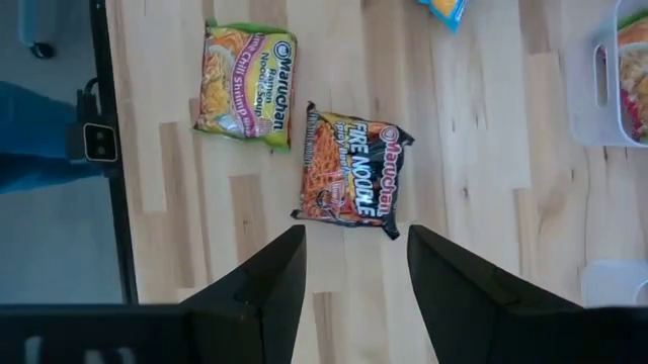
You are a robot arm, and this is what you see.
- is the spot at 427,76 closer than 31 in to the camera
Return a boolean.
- true
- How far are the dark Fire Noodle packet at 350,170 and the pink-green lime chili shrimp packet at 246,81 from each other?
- 5.9 in
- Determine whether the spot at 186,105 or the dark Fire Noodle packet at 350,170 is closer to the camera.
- the dark Fire Noodle packet at 350,170
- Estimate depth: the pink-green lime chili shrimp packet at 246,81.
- 14.1 in
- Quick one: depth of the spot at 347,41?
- 15.0 in
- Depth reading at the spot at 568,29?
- 14.1 in
